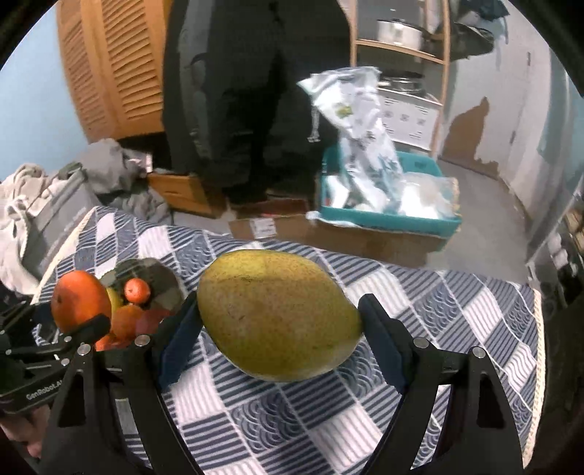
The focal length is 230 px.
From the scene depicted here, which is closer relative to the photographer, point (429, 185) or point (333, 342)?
point (333, 342)

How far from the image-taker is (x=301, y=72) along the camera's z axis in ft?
1.367

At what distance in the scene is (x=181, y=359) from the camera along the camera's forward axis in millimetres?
78

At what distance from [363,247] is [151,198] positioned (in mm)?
883

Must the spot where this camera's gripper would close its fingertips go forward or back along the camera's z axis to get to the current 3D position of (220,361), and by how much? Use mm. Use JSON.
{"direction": "forward", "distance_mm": 117}

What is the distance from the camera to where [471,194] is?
1.019 metres

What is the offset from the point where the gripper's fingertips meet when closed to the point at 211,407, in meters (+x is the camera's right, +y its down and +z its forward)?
(-0.086, 0.167, 0.073)

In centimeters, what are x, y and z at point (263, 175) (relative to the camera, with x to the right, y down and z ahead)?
(-5.9, -18.7, 67.6)

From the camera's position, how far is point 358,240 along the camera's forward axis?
20.09 inches

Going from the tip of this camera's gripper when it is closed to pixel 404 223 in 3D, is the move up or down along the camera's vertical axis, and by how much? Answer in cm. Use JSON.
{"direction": "up", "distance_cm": 6.4}

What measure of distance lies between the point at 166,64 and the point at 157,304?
60.5 centimetres

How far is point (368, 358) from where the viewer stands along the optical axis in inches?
10.04

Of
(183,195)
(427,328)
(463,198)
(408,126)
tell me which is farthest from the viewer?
(463,198)

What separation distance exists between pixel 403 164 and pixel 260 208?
1.662 ft

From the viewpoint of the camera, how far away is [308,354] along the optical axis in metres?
0.084

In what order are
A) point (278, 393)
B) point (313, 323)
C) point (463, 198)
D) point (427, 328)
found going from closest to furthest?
point (313, 323)
point (278, 393)
point (427, 328)
point (463, 198)

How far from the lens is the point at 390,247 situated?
19.90 inches

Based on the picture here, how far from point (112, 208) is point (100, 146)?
1.388 ft

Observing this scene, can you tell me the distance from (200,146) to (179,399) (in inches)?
23.37

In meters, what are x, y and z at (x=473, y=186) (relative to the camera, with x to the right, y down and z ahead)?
(1.268, -0.331, 1.068)

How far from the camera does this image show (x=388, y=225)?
45.5 cm

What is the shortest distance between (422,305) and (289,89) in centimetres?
51.8

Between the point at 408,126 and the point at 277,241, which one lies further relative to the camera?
the point at 408,126

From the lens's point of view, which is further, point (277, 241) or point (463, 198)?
point (463, 198)

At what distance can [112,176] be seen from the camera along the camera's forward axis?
0.654m

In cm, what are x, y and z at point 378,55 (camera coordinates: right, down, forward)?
(36.6, -69.1, 59.4)

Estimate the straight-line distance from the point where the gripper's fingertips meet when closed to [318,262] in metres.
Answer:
0.214
